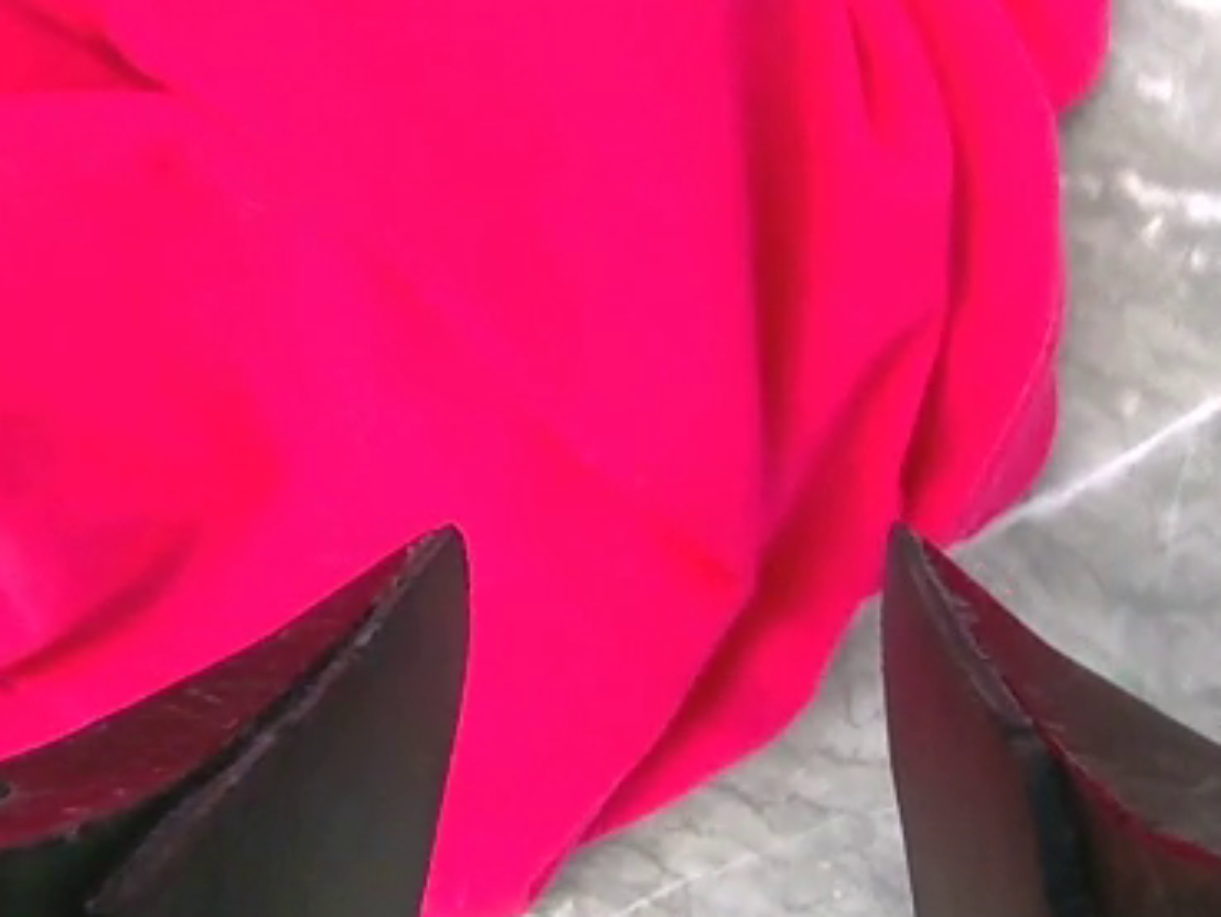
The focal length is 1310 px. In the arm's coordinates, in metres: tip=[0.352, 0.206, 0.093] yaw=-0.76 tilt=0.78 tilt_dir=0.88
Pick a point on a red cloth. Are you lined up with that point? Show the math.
Red cloth: pixel (272, 94)
Spot straight below the gripper: (694, 516)
Gap right in the picture ~ -0.057 m
Gap up in the picture ~ 0.058 m
Picture right, in the arm's axes = (cos(yaw), sin(yaw)) = (cos(-0.76), sin(-0.76)) = (0.725, -0.689)
Picture up, in the arm's axes = (-sin(yaw), cos(yaw)) = (0.689, 0.725)
Move = gap right * picture right + gap up * picture up = -0.057 * (0.725, -0.689) + 0.058 * (0.689, 0.725) = (-0.001, 0.081) m
Target = tip + move = (0.352, 0.206) + (-0.001, 0.081) = (0.351, 0.287) m
Distance to move = sqrt((-0.001)**2 + 0.081**2) = 0.081 m
Lined up (within 0.02 m)? 0.081 >= 0.02, so no
